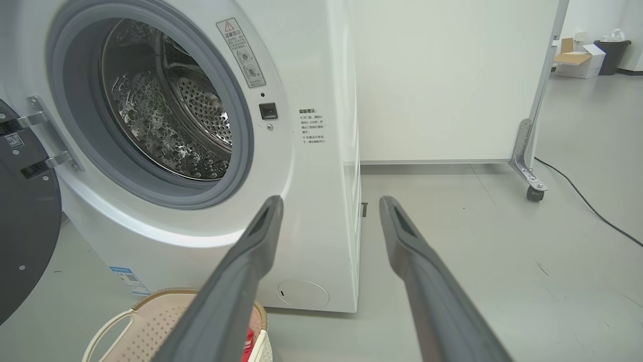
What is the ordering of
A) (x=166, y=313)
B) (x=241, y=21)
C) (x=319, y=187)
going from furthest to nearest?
(x=166, y=313) → (x=319, y=187) → (x=241, y=21)

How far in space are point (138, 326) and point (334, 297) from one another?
0.372 metres

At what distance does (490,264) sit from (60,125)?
0.919 metres

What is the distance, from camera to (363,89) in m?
0.804

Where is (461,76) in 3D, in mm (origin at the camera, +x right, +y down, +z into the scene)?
(419, -370, 734)

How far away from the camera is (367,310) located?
1.789ft

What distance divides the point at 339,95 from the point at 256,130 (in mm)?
122

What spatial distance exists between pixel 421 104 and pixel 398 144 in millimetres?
153

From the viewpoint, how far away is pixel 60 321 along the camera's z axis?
0.601m

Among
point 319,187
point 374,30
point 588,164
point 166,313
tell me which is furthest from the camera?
point 588,164

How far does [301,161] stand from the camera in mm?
332

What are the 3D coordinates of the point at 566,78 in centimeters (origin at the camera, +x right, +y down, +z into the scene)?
(204.9, -100.6, 196.6)

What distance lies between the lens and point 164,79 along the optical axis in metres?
0.671

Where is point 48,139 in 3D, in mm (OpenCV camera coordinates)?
(-444, -96, 378)

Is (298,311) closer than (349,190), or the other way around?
(349,190)

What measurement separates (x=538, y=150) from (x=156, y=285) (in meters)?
1.468

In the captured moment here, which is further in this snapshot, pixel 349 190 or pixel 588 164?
pixel 588 164

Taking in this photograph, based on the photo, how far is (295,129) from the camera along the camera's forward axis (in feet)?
1.010

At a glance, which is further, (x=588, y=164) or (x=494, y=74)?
(x=588, y=164)

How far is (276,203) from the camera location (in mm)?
103

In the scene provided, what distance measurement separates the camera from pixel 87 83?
378 mm

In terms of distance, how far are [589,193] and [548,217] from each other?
0.232m

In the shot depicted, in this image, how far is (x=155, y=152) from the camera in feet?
1.713
